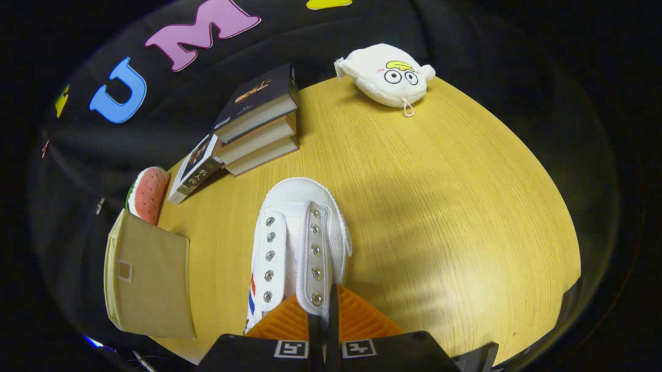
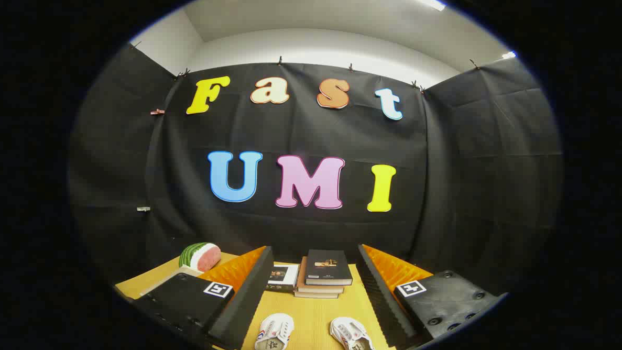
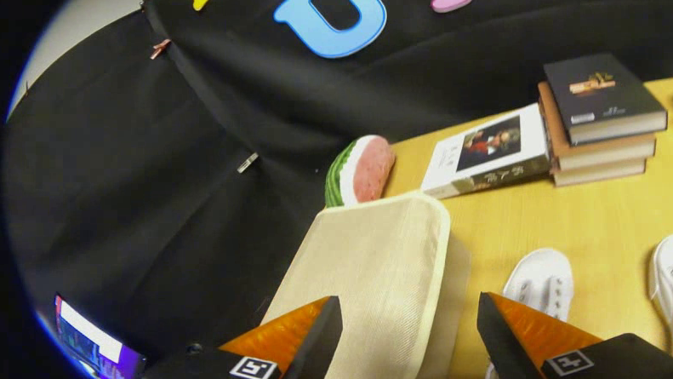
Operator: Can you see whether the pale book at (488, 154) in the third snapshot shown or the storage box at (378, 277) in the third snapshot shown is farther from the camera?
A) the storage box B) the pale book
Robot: B
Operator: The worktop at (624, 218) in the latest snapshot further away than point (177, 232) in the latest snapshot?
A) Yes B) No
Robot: B
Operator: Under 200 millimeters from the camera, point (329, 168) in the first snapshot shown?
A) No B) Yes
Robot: A
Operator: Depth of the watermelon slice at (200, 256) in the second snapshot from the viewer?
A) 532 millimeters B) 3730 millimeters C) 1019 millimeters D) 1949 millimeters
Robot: A
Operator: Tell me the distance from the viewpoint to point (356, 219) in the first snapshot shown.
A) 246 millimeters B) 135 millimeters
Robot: A
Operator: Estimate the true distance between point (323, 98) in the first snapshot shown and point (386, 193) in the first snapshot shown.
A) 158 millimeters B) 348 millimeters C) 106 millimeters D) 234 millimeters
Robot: B
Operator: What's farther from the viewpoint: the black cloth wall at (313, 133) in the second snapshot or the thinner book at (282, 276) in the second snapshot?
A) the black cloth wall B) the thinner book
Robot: A
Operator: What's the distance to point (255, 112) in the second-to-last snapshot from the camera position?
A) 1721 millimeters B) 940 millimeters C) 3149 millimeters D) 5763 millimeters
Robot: B
